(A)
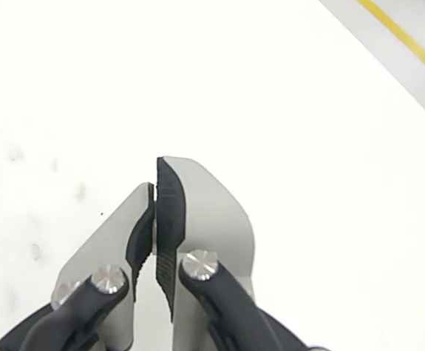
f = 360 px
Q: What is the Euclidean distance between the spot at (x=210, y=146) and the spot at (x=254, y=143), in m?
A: 0.032
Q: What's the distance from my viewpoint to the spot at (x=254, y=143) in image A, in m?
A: 0.253
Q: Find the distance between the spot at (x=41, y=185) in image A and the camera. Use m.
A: 0.185
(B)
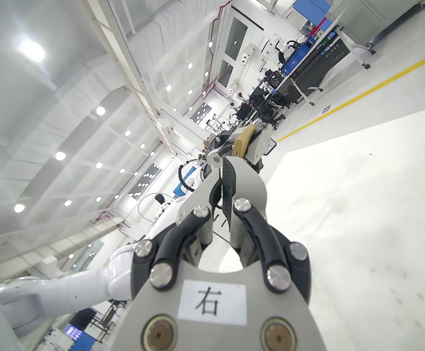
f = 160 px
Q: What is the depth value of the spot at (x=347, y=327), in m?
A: 0.189
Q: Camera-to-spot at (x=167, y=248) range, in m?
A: 0.069
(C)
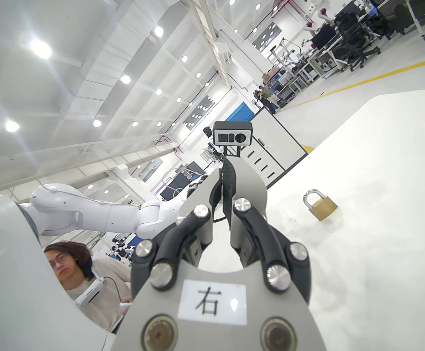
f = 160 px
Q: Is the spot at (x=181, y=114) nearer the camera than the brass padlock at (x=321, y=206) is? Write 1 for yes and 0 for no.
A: 0
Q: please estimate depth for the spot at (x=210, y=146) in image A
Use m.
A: 0.239
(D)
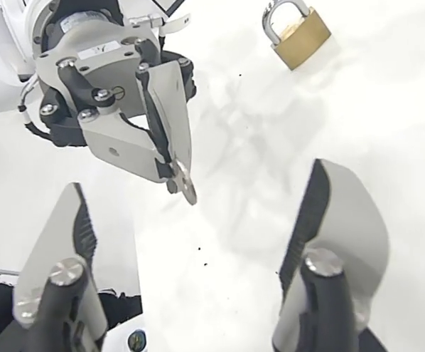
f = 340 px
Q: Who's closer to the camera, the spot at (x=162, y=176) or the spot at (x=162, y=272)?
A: spot at (x=162, y=176)
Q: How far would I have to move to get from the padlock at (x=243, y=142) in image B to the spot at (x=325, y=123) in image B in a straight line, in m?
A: 2.393
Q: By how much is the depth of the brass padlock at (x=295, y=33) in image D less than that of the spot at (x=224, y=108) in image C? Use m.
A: 5.797
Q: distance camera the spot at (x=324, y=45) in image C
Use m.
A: 3.638
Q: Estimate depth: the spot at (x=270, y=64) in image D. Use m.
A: 0.335
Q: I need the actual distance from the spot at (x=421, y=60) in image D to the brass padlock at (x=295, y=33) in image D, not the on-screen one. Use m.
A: 0.095
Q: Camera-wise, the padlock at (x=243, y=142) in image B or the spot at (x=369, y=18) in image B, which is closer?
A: padlock at (x=243, y=142) in image B
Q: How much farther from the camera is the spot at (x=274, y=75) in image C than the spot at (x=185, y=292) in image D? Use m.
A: 4.992
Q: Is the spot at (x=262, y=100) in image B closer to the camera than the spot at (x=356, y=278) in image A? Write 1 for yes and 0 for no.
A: 0
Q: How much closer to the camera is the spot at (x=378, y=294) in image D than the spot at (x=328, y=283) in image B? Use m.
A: 0.052
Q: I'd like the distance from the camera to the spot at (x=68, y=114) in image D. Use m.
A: 0.170
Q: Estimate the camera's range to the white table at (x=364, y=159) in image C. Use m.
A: 0.318
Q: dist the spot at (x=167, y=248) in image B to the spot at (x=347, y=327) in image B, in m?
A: 0.298
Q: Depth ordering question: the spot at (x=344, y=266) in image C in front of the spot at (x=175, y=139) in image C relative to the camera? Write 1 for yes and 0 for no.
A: 1
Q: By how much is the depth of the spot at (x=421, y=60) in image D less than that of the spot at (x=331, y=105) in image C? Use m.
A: 2.494
